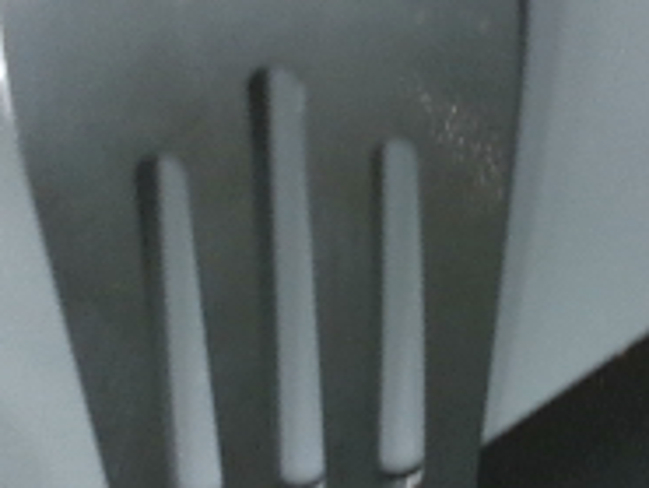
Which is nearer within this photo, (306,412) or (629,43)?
(629,43)

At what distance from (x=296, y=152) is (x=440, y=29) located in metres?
0.018

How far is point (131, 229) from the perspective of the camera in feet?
0.332

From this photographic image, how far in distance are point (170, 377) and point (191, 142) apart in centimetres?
3.2

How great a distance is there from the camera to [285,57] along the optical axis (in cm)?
9.0

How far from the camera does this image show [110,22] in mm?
79

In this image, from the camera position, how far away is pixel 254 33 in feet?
0.284

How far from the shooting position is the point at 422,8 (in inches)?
3.54

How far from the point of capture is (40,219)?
3.91 inches

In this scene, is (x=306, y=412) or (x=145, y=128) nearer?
(x=145, y=128)

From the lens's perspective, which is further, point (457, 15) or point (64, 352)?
point (64, 352)

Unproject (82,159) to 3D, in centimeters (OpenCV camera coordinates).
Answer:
(-2.1, -0.7, 9.5)

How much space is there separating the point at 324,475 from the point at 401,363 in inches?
0.72

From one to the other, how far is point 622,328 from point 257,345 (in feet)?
0.138

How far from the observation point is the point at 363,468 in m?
0.127

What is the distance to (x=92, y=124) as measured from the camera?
0.299ft

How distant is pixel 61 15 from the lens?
80mm

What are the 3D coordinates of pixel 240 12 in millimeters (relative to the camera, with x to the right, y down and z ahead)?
(-6, -18, 84)

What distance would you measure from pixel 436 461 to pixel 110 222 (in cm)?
5.1

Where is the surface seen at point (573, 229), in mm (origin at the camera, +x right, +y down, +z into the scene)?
(26, -1, 112)

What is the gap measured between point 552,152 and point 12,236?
53 millimetres
